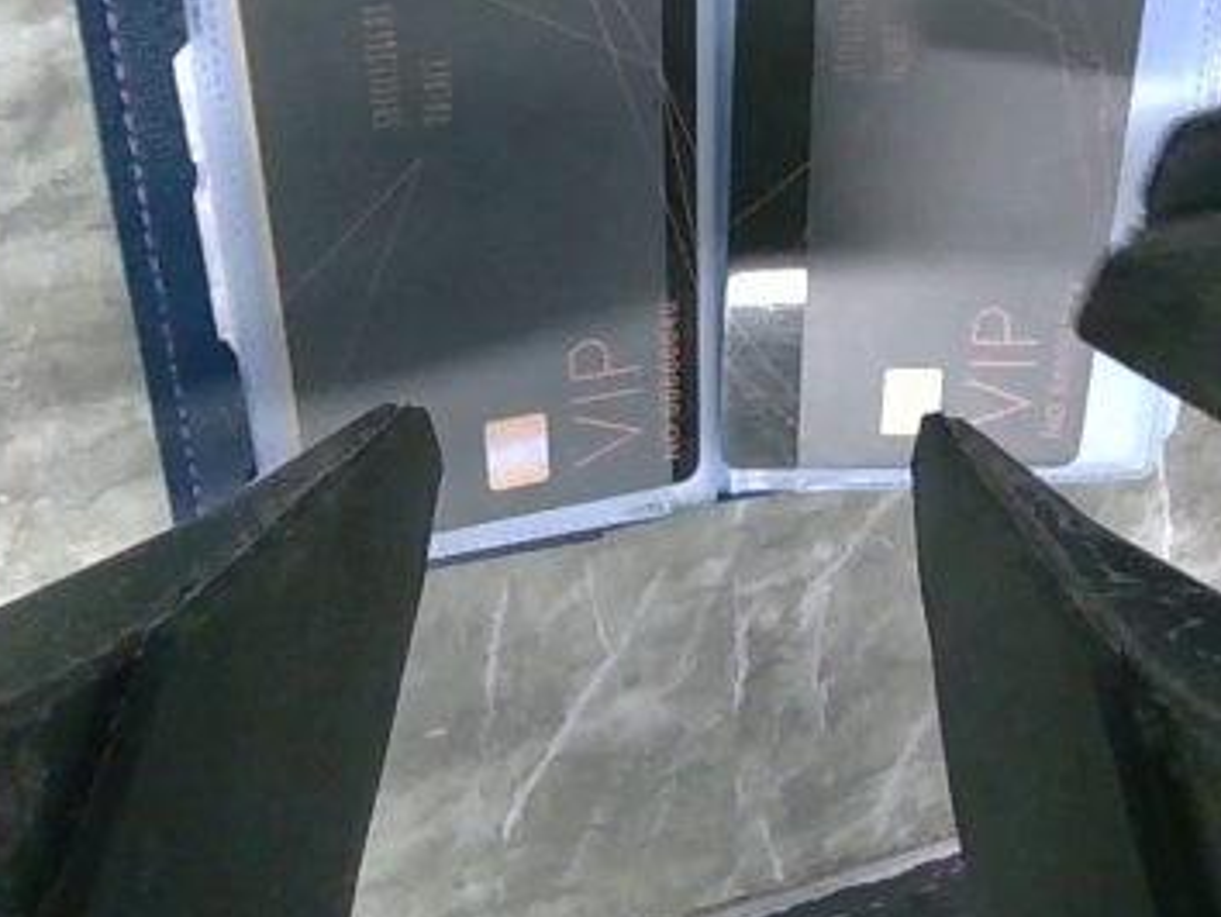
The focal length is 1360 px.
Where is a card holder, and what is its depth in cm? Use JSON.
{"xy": [684, 139], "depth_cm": 17.5}
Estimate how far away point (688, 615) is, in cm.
21.7
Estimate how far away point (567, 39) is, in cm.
16.3
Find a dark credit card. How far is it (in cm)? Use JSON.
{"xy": [470, 53], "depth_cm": 15.9}
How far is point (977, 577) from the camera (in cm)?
11.0
